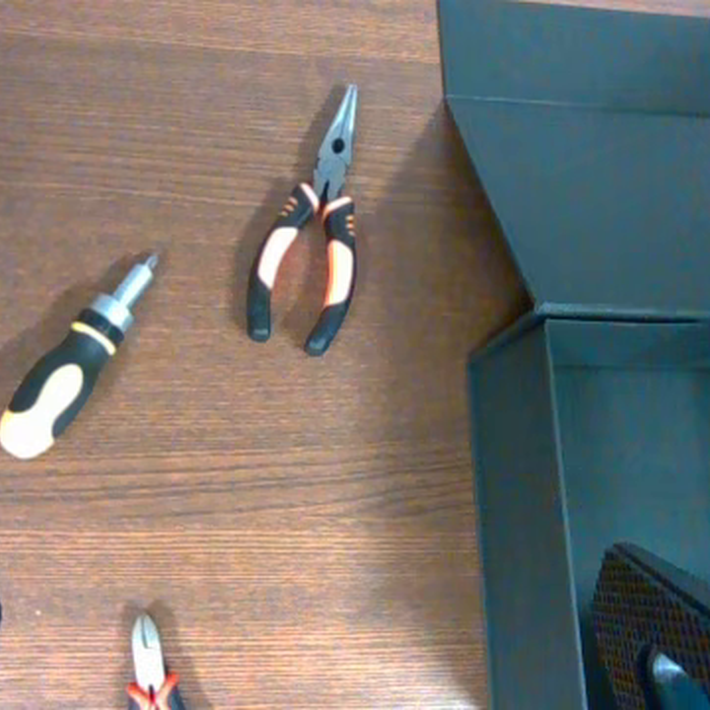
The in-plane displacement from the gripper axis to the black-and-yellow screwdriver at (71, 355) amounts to 4.1in to the left and 2.3in down.
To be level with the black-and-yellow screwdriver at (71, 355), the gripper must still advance 7.8in.
